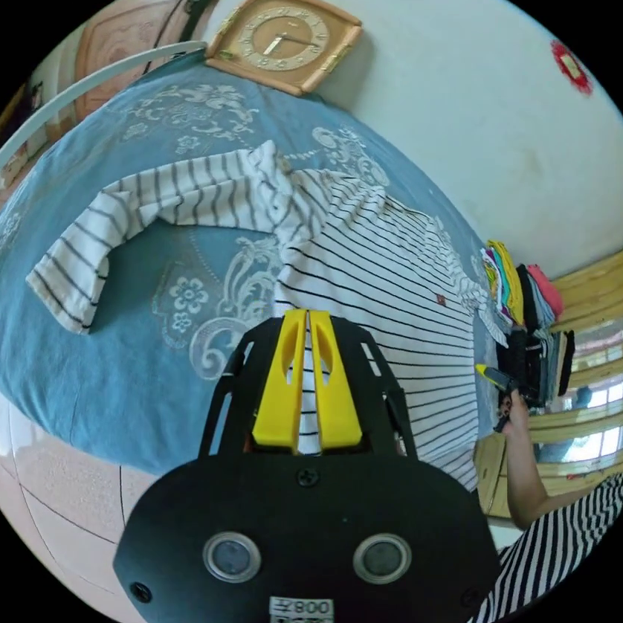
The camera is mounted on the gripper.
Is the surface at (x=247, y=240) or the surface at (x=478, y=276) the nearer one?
the surface at (x=247, y=240)
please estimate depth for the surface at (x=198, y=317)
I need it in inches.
about 8.3 inches
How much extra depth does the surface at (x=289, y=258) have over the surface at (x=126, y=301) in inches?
about 4.4 inches
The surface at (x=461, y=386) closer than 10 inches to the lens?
nope
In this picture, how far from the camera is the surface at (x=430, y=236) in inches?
about 21.7 inches
